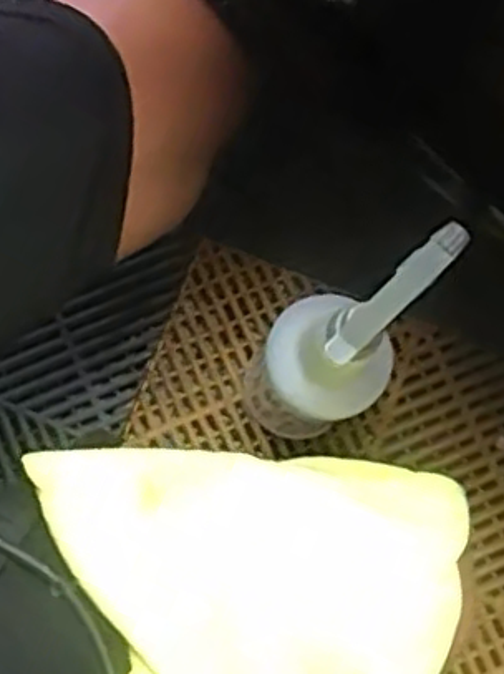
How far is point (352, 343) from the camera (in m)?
0.63
